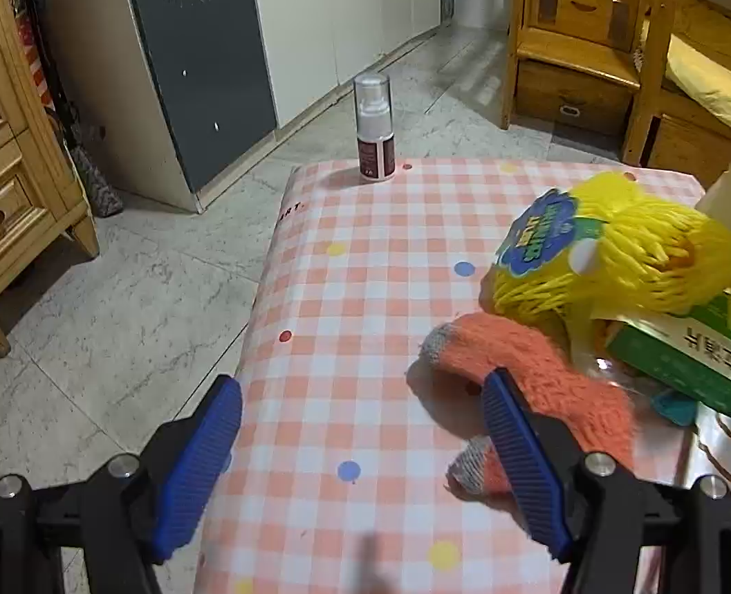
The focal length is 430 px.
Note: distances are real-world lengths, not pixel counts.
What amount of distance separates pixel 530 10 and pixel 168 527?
1.71 meters

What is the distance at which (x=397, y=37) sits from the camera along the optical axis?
5.612 feet

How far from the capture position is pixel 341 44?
135.5cm

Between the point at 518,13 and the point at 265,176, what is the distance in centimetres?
91.8

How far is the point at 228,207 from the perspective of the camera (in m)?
1.10

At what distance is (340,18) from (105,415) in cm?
143.0

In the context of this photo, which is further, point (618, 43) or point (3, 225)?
point (618, 43)

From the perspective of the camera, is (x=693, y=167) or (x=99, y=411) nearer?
(x=99, y=411)

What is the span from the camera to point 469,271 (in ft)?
0.99

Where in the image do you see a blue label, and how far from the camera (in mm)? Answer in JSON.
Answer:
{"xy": [542, 234], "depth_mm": 241}

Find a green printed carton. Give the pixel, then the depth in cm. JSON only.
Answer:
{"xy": [701, 362], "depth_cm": 19.1}

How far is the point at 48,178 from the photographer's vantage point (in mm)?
764

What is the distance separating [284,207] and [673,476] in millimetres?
386

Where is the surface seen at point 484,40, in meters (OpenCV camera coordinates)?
(0.685, -1.452, 2.042)

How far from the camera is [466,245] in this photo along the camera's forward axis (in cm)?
32.0

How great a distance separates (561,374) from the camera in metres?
0.20

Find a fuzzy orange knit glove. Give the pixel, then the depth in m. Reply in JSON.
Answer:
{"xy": [541, 390], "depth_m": 0.193}

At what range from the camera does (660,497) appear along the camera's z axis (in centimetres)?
6.7

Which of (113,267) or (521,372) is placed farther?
(113,267)

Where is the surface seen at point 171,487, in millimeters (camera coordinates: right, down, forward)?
(-38, 38, 71)
